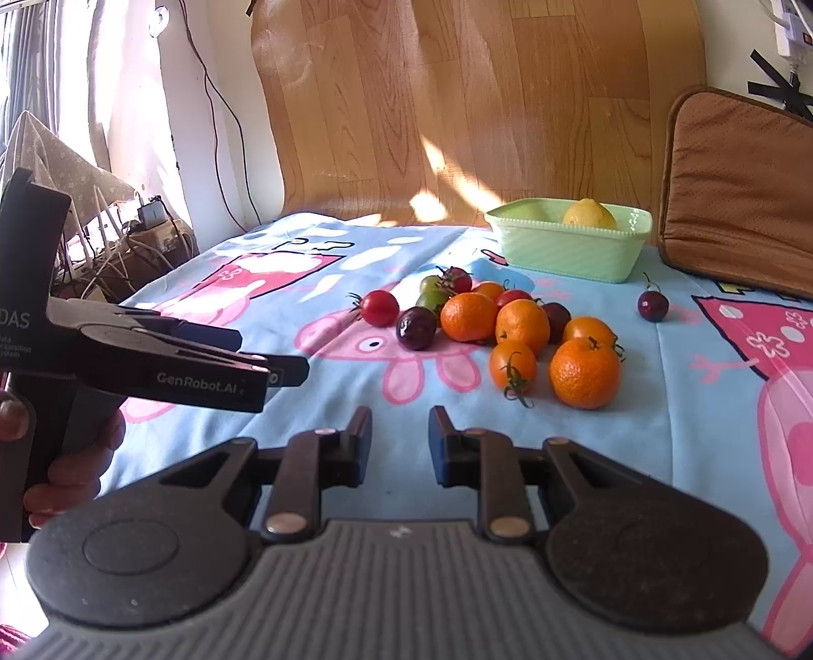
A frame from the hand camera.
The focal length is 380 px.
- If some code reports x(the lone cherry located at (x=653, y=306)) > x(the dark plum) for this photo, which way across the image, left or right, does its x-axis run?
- right
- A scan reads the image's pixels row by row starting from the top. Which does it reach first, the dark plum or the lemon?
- the lemon
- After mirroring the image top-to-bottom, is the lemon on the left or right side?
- right
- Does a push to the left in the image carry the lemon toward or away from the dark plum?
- toward
